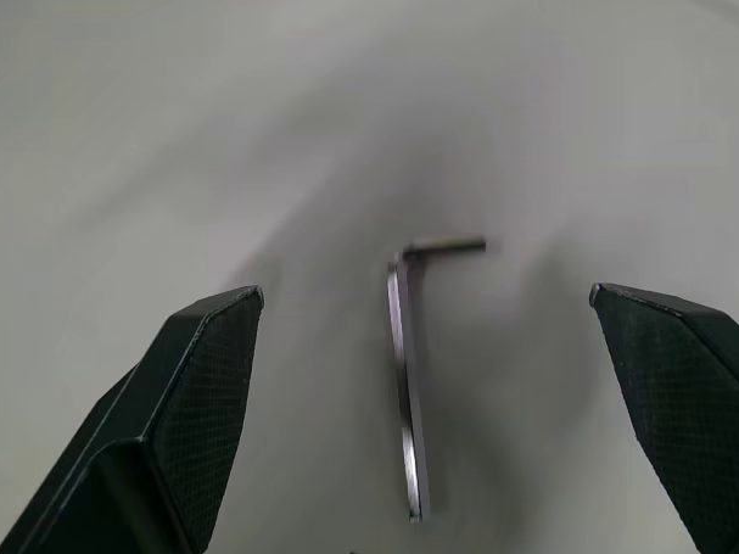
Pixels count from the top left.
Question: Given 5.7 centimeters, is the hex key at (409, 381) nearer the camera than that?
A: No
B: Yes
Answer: A: No

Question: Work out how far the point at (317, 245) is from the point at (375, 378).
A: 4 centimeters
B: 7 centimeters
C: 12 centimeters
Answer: A: 4 centimeters

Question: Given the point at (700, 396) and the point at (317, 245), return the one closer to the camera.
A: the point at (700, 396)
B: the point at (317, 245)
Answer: A: the point at (700, 396)

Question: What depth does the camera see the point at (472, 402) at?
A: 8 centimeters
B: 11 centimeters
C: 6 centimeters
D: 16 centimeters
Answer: B: 11 centimeters

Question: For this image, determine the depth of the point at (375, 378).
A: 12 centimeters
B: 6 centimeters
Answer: A: 12 centimeters

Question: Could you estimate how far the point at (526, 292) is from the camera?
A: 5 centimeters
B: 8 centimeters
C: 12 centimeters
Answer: C: 12 centimeters

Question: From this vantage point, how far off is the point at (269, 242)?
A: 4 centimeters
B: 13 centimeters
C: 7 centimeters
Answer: B: 13 centimeters

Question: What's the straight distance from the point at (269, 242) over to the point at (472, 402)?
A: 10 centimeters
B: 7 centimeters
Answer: B: 7 centimeters

